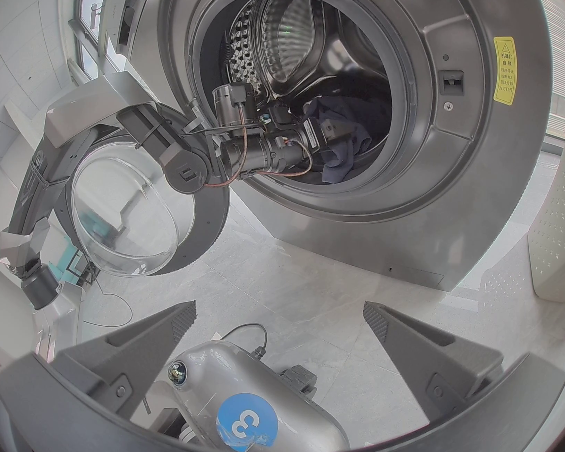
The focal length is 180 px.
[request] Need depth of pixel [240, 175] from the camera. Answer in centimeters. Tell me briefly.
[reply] About 21.9 cm from the camera.
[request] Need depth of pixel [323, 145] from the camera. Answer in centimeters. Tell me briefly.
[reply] About 24.0 cm from the camera.
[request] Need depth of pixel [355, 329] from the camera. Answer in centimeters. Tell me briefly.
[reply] About 41.1 cm from the camera.
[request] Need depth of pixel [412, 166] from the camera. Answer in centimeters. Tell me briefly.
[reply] About 17.3 cm from the camera.
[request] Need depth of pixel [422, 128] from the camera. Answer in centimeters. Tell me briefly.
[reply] About 13.1 cm from the camera.
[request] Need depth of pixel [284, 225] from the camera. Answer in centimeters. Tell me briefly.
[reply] About 53.1 cm from the camera.
